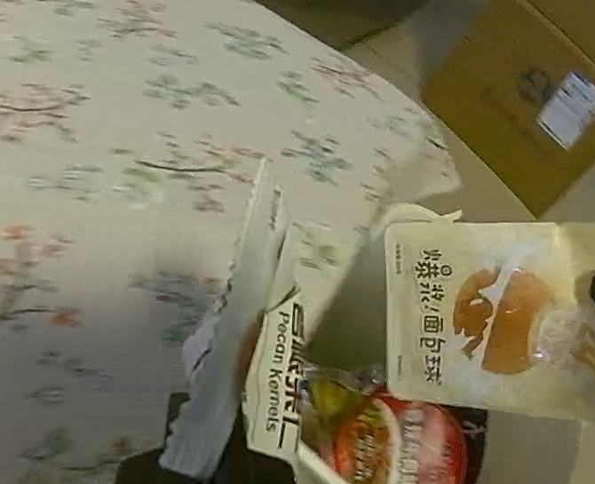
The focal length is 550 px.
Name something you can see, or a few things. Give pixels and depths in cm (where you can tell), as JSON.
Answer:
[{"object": "torn pecan kernel packet", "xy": [273, 356]}, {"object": "table", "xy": [15, 178], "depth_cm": 22.4}]

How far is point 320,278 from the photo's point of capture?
10.19 inches

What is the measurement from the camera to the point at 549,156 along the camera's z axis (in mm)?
901

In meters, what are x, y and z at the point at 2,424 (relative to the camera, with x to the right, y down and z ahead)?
(-0.102, 0.064, 0.163)

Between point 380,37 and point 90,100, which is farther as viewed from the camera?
point 380,37

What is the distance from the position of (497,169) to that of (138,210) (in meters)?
0.88

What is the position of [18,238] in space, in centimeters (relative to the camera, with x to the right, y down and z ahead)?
(-11.6, -0.3, 20.8)

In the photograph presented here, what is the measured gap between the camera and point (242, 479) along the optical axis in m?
0.09

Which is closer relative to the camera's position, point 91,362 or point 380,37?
point 91,362

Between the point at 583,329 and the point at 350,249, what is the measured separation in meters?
0.12

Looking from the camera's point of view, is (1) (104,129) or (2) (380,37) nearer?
(1) (104,129)

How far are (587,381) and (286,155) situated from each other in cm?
19.5

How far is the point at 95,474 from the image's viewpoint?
0.551ft

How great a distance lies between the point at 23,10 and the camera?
29.9 cm

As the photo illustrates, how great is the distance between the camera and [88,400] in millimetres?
182

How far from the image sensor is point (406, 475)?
379mm

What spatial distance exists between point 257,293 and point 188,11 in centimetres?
30.3

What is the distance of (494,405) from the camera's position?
0.25 metres
